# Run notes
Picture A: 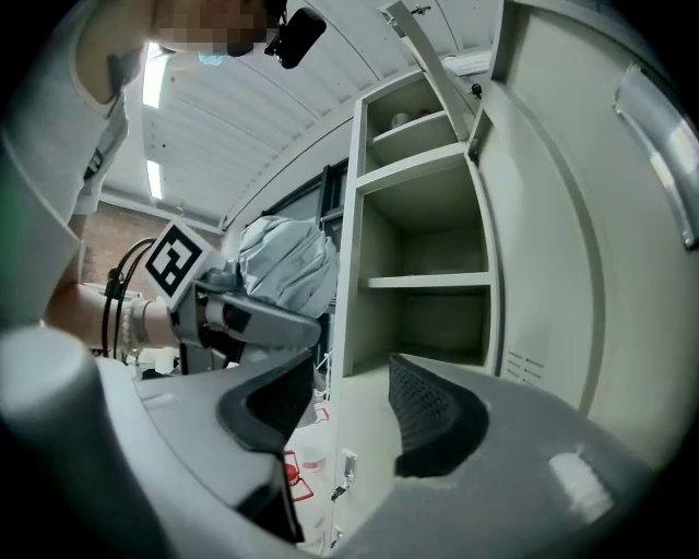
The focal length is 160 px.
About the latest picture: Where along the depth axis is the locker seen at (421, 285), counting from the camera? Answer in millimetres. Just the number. 294
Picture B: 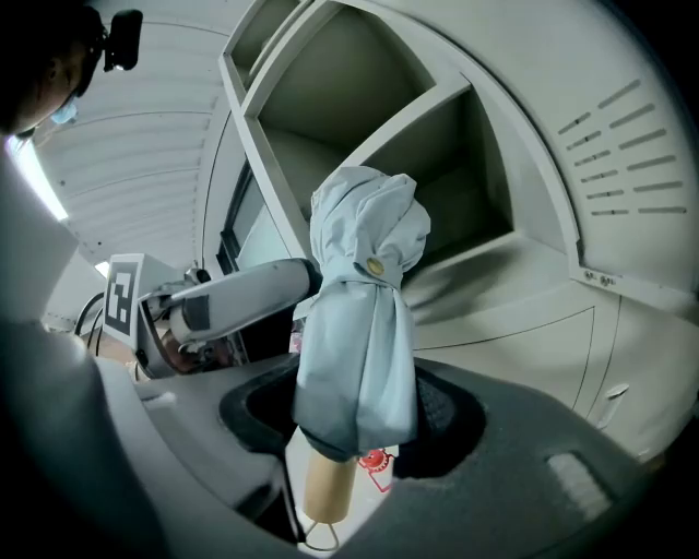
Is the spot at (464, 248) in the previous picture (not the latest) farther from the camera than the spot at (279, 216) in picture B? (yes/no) Yes.
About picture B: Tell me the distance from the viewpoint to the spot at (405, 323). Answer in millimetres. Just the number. 84
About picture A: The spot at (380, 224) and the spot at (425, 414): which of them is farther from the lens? spot at (380, 224)
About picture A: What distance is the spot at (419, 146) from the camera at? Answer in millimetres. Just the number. 413
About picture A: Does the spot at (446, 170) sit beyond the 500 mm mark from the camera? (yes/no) No.
